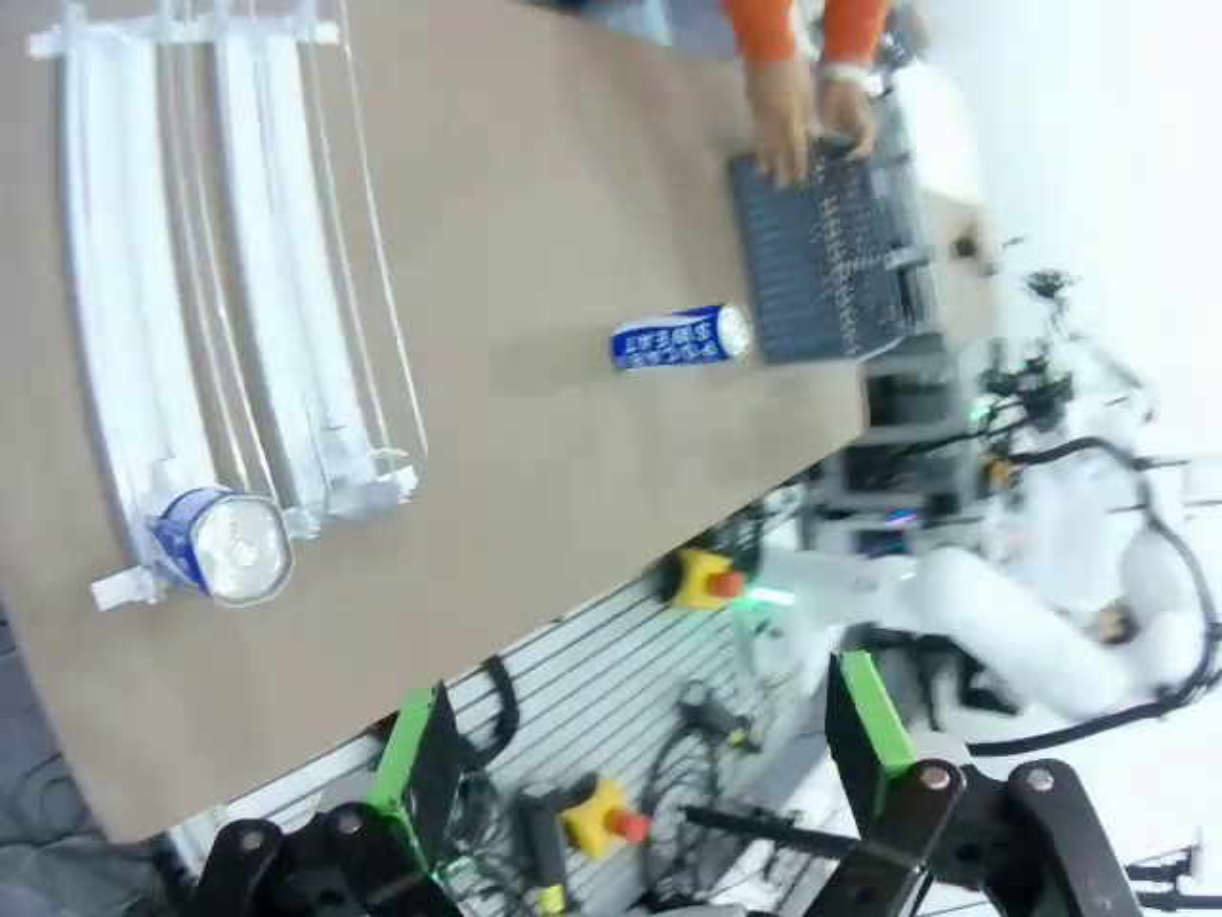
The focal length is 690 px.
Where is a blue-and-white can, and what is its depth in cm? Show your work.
Position in the image: (711, 333)
Endpoints: (677, 312), (684, 363)
Size in pixels = √((684 − 677)² + (363 − 312)²) = 51 px
Real size ≈ 4.8 cm
Distance = focal length × real size ÷ size in pixels = 690 × 4.8 ÷ 51 = 64.9 cm
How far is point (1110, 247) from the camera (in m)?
3.315
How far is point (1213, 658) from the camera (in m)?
0.630
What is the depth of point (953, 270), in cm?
247.5
